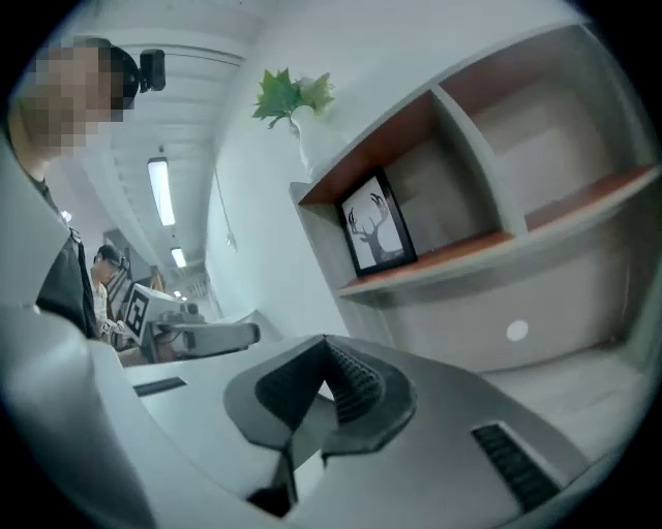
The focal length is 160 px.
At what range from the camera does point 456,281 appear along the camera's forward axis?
262mm

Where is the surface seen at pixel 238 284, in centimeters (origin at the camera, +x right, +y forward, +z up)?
(-87.1, 135.4, -22.7)

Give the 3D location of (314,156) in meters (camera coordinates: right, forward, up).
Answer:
(-0.028, 0.259, 0.195)

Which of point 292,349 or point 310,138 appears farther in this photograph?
point 310,138

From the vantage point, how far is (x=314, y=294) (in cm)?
58.5

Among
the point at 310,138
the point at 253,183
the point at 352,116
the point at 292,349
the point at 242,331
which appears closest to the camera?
the point at 292,349

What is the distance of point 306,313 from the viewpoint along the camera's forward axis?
66.1 cm

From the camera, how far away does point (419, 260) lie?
25.2cm

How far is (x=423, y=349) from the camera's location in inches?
13.35

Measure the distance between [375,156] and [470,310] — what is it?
14.06 inches

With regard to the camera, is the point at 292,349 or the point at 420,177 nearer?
the point at 292,349

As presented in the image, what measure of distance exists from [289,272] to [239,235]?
0.626m

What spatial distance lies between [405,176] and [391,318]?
340 mm

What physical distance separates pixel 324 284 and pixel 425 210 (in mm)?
378

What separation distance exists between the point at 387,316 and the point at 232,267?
1.468 meters

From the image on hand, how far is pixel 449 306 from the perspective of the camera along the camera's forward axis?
280 mm

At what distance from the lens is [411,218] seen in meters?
0.293

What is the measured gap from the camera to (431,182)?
0.808 ft

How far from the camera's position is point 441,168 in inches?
8.93

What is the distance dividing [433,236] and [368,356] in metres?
0.285

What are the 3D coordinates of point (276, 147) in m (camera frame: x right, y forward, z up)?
(-0.213, 0.526, 0.455)

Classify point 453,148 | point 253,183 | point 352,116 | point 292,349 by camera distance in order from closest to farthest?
point 292,349 → point 453,148 → point 352,116 → point 253,183

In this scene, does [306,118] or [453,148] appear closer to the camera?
[453,148]
